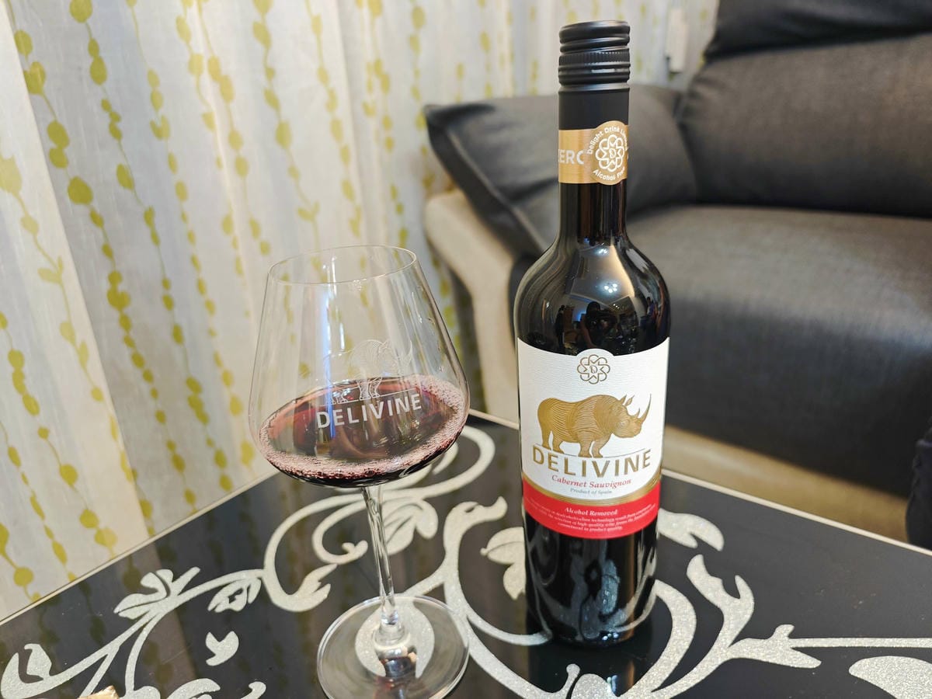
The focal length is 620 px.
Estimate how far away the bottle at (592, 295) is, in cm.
31.2
